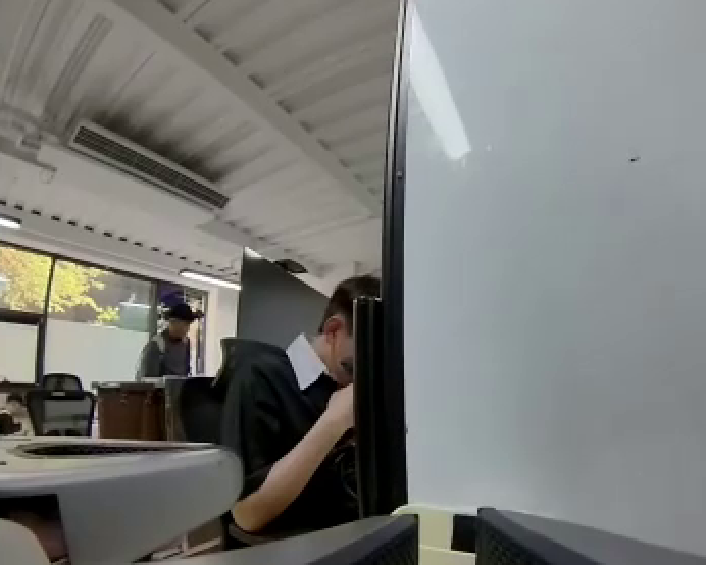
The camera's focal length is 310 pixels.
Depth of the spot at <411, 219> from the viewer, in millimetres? 267mm
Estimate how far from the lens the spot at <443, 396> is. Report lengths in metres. 0.209m
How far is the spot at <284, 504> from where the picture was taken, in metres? 0.532m
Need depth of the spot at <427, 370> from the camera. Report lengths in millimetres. 222mm
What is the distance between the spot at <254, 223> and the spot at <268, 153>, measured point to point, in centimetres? 111.2cm
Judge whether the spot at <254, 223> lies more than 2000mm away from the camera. yes
